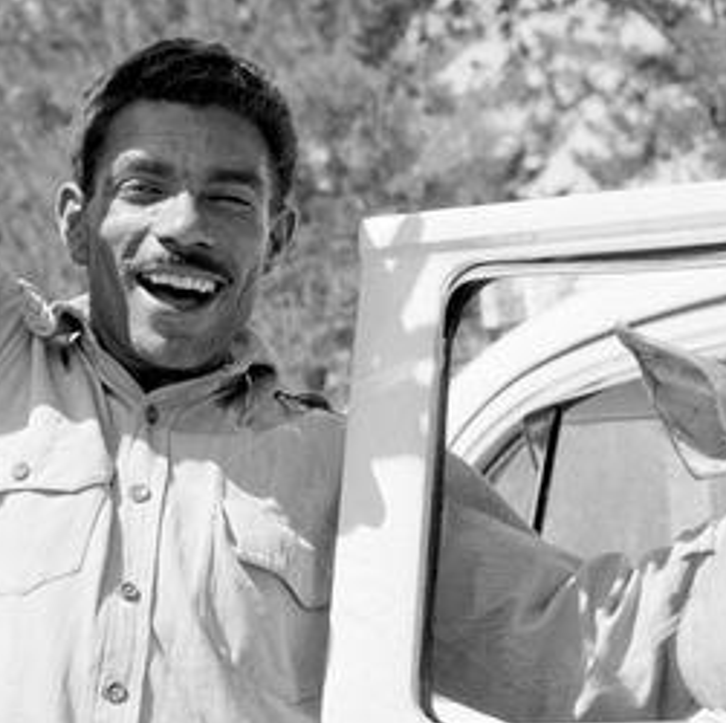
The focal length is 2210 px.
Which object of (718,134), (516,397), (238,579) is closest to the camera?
(238,579)

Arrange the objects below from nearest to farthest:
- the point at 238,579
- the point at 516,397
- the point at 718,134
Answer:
1. the point at 238,579
2. the point at 516,397
3. the point at 718,134

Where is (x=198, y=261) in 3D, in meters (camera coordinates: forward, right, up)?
(2.59, -0.19, 0.12)

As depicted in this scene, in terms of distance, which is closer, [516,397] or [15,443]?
[15,443]

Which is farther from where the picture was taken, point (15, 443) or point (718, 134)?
point (718, 134)

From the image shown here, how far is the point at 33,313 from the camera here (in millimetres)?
2698

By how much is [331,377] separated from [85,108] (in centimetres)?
638

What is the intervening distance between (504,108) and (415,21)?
32.3 inches

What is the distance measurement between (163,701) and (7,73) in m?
9.96

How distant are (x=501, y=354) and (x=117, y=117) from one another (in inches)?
27.0

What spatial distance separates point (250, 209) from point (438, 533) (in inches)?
20.1

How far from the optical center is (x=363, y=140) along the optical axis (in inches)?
458

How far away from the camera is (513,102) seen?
1238 cm

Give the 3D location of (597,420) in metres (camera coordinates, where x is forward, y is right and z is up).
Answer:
(3.20, 0.34, -0.09)

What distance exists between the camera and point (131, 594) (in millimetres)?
2457

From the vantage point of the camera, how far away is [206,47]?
2707 mm

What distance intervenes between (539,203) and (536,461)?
3.14 feet

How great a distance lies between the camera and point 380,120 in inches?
463

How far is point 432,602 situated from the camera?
2.37m

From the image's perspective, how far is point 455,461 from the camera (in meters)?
2.52

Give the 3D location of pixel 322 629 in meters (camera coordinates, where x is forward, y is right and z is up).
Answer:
(2.49, -0.05, -0.30)

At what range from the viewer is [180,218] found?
102 inches

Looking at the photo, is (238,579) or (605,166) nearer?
(238,579)
